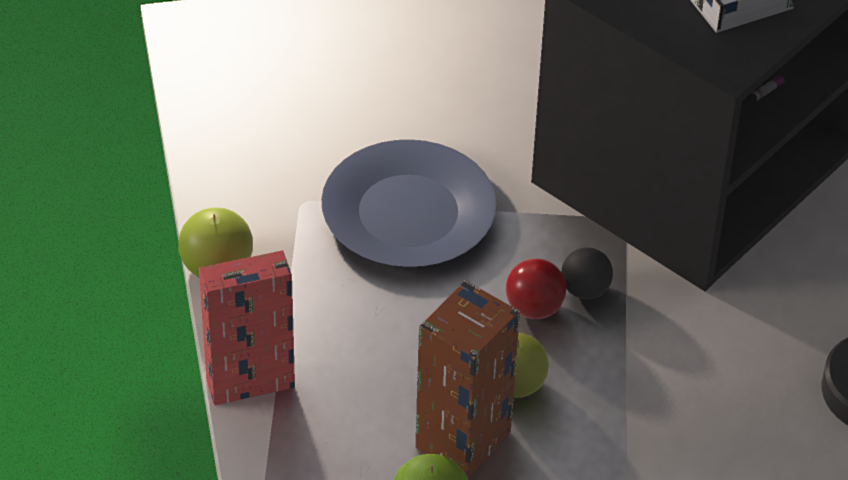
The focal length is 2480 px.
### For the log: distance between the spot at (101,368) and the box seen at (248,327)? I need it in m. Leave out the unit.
1.24

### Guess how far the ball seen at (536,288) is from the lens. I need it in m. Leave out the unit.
2.68

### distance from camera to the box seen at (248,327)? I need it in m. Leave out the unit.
2.56

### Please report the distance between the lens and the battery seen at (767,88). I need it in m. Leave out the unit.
2.74

